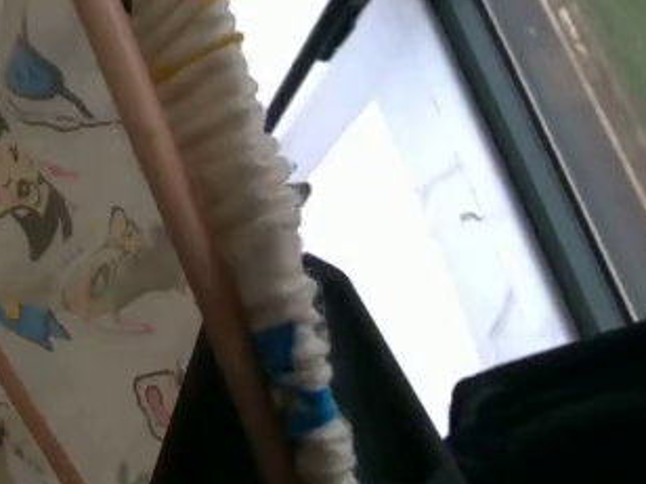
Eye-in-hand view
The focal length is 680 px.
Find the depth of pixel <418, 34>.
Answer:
approximately 1.66 meters
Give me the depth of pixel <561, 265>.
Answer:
approximately 1.49 meters
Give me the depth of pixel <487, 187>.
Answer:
approximately 1.54 meters
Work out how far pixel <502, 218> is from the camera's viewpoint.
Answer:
approximately 1.52 meters
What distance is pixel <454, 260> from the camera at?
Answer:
approximately 1.42 meters
